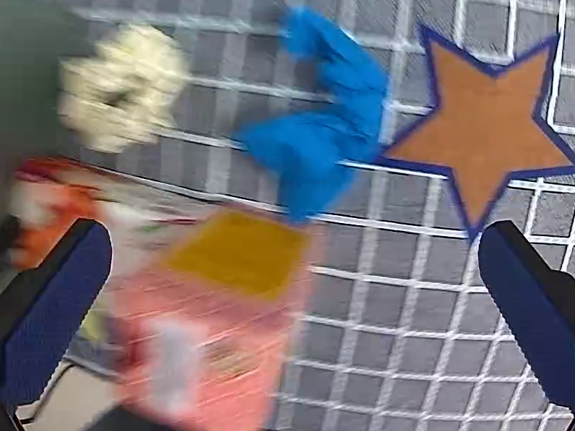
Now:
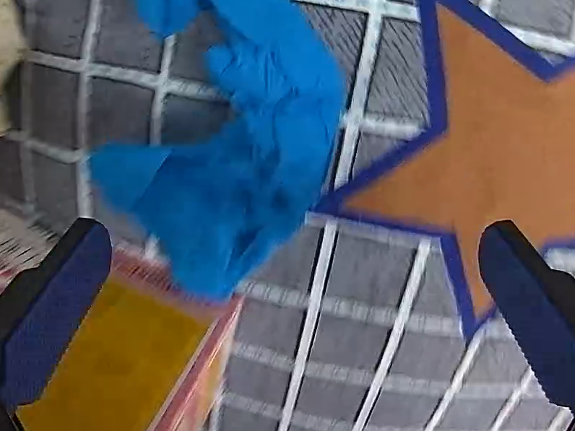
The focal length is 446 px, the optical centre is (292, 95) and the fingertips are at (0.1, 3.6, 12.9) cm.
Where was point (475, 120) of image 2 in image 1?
[457, 103]
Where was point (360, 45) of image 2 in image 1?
[392, 65]
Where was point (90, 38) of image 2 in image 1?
[227, 66]
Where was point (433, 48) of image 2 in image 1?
[431, 65]
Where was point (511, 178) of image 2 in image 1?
[481, 135]
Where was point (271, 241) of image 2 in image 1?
[347, 179]
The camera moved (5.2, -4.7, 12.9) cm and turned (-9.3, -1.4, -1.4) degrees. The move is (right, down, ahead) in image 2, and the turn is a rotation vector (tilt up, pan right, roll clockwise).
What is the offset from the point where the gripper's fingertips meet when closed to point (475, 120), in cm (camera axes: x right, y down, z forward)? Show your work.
Match in image 1: (457, 103)
Lens distortion: small
Corrected for the turn = (457, 103) rotated by (9.3, 1.4, 1.4) degrees = (472, 34)
Parallax in y = 34 − 120 = -86 px
Pixels from centre = 34 − 95 = -61 px
Depth = (focal length × move down − pixels from centre × move ahead) / parallax = (446 × (-4.7) − (-61) × 12.9) / (-86) = (-2096.2 − (-786.9)) / (-86) = -1309.3 / (-86) = 15.2 cm
Right of the camera ≈ 6.6 cm
Down from the camera ≈ 0.9 cm
Offset = (right, down, depth) − fingertips = (6.6, 0.9, 15.2) − (0.1, 3.6, 12.9) = (6.5, -2.7, 2.3) cm
Between the fingers? no
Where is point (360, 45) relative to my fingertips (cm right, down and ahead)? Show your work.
Match in image 1: (392, 65)
Lens distortion: small
Corrected for the turn = (392, 65) rotated by (9.3, 1.4, 1.4) degrees = (408, -7)
Parallax in y = -7 − 45 = -52 px
Pixels from centre = -7 − 95 = -102 px
Depth = (focal length × move down − pixels from centre × move ahead) / parallax = (446 × (-4.7) − (-102) × 12.9) / (-52) = (-2096.2 − (-1315.8)) / (-52) = -780.4 / (-52) = 15.0 cm
Right of the camera = (x − centre x) × depth / focal length = (360 − 292) × 15.0 / 446 = 2.3 cm
Down from the camera = (y − centre y) × depth / focal length = (45 − 95) × 15.0 / 446 = -1.7 cm
Offset = (right, down, depth) − fingertips = (2.3, -1.7, 15.0) − (0.1, 3.6, 12.9) = (2.2, -5.3, 2.1) cm
Between the fingers? no
